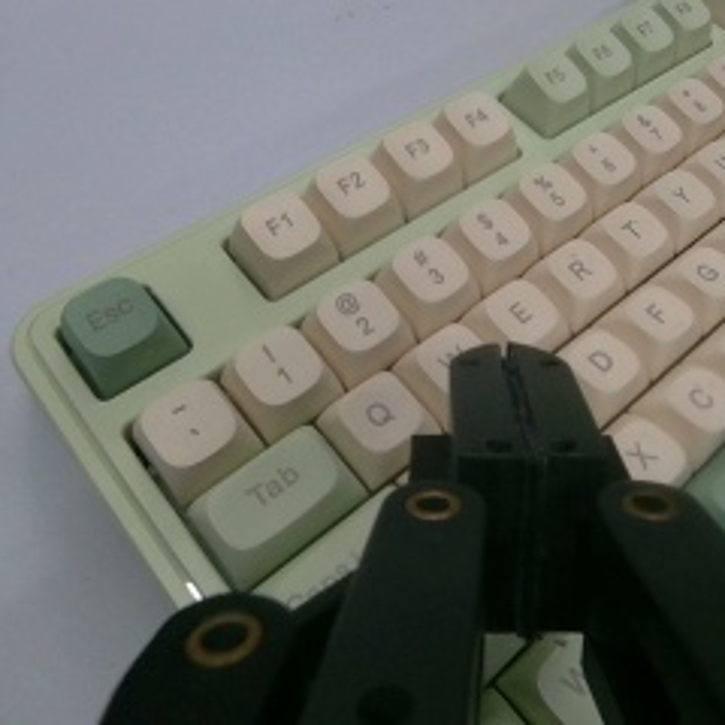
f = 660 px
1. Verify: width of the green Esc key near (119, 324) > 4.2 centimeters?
no
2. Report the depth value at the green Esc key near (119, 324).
12 centimeters
